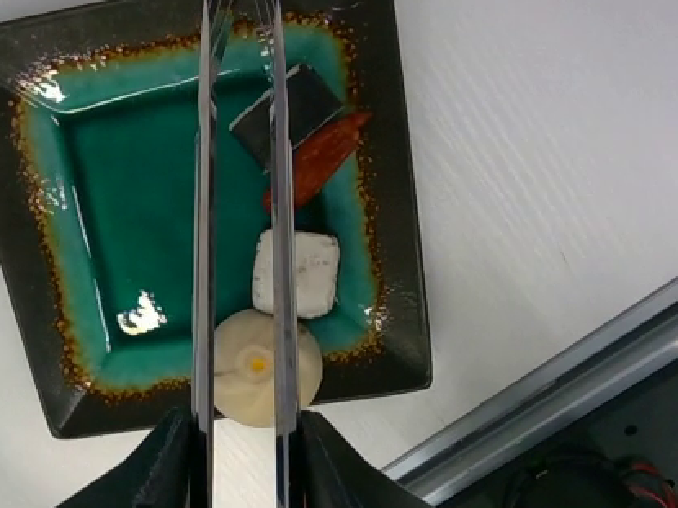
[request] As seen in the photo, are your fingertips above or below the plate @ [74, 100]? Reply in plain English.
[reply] The fingertips appear below the plate @ [74, 100] in the photo.
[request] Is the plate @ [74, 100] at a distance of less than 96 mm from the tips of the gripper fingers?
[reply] nope
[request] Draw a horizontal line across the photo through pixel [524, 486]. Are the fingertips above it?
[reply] Yep.
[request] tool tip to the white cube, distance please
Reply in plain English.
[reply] The Euclidean distance from the gripper fingertips to the white cube is 164 mm.
